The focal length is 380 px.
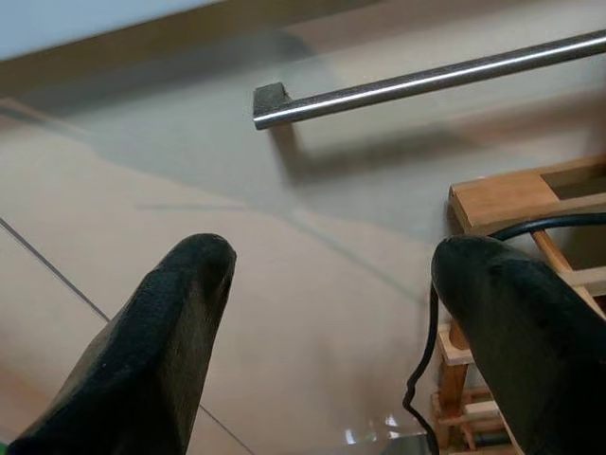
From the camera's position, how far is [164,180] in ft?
0.764

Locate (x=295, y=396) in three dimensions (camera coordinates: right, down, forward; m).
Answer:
(-0.007, 0.216, 0.474)

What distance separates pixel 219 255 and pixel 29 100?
0.172m

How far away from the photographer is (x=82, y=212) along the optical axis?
25.1 centimetres

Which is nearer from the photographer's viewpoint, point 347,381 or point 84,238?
point 84,238

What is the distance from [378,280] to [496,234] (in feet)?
0.382

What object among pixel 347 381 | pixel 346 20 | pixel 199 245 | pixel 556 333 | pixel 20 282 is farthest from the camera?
pixel 347 381

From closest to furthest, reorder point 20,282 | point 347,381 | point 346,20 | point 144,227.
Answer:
1. point 346,20
2. point 144,227
3. point 20,282
4. point 347,381

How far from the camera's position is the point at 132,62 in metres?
0.179

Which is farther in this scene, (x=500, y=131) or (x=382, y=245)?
(x=382, y=245)

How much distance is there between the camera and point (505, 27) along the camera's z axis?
0.552ft

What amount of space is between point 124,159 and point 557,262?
0.796 feet

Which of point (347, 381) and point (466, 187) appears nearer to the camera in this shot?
point (466, 187)

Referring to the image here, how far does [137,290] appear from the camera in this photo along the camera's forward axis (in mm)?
70

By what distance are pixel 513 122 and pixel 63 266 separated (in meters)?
0.320

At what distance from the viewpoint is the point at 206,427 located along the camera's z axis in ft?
1.800

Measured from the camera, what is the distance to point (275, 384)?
0.447 metres

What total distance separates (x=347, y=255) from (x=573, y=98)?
0.536 feet

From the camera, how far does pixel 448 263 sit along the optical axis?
3.74 inches

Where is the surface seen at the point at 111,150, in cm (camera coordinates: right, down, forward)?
(-10.8, -4.1, 21.7)

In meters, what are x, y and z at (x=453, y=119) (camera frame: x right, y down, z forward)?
(0.080, -0.055, 0.202)

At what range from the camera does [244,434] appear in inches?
22.77

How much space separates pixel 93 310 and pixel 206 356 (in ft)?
0.982
